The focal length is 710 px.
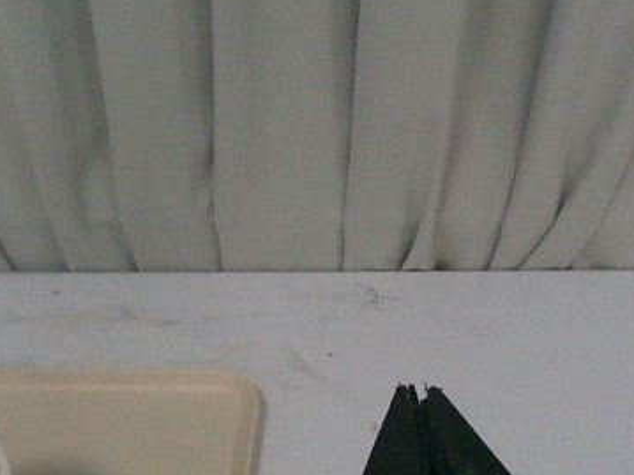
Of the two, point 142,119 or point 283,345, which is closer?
point 142,119

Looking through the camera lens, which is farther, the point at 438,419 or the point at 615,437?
the point at 615,437

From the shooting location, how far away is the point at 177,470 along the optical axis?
413mm

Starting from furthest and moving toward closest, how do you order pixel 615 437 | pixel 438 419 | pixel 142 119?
pixel 142 119, pixel 615 437, pixel 438 419

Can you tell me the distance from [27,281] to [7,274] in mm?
22

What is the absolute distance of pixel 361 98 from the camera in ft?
1.533

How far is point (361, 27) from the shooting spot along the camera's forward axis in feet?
1.446

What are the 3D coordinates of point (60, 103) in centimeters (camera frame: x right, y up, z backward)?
(-16.8, 8.8, -46.6)

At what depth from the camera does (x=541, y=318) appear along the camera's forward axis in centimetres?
53.0

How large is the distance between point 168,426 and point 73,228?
18.2 centimetres

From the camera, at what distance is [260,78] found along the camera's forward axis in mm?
463

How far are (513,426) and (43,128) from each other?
1.190 feet

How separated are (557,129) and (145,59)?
0.276 meters

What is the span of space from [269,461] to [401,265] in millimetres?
213

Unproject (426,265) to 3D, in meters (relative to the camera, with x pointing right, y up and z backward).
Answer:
(0.089, -0.023, -0.569)

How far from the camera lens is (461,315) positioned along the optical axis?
21.06 inches

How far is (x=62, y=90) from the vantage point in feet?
1.516

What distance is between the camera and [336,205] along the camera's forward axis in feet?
1.741

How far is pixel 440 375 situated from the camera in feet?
1.580

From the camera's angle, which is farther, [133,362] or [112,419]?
[133,362]

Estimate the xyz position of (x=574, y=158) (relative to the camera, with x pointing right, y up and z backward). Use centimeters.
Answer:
(18.5, 5.7, -50.0)

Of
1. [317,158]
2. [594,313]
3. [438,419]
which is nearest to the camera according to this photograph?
[438,419]

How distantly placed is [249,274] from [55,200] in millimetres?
160
